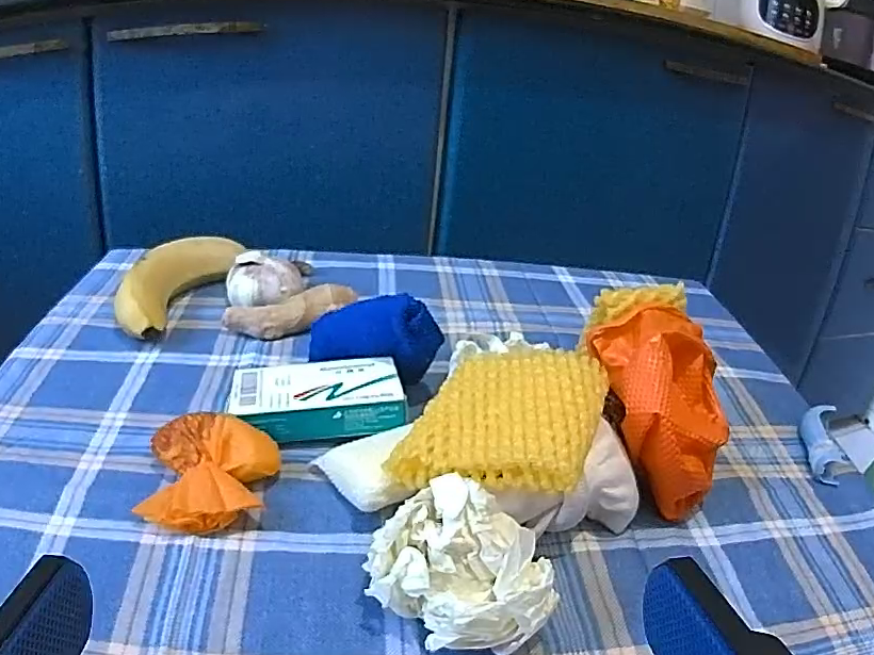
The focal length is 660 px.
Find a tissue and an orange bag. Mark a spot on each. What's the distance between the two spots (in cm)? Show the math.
Tissue: at (450, 563), depth ≈ 22.6 cm
Orange bag: at (213, 448), depth ≈ 30.2 cm
Difference in the image plane ≈ 10.7 cm
Depth difference = 30.2 − 22.6 = 7.6 cm
Total distance = √(difference in the image plane² + depth difference²) = √(10.7² + 7.6²) = 13.1 cm
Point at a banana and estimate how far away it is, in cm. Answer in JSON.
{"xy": [177, 265], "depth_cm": 47.0}
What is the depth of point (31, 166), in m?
0.60
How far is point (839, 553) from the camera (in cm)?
27.5
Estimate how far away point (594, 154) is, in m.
0.76
